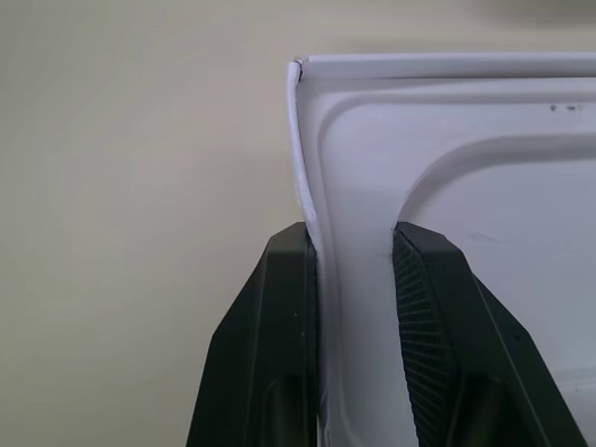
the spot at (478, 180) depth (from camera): 11 centimeters
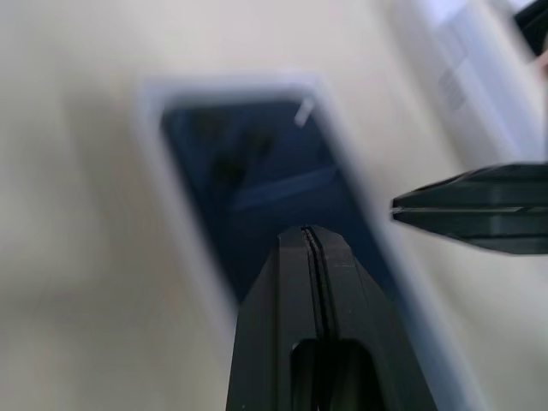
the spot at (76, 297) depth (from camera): 9 centimeters
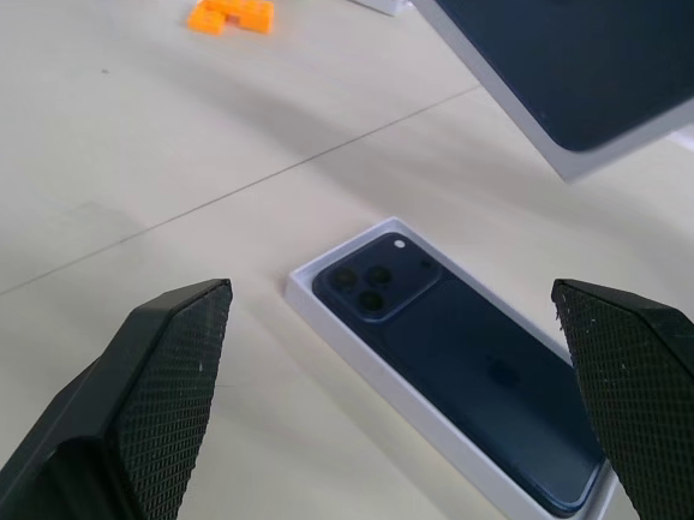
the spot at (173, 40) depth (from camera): 40 centimeters
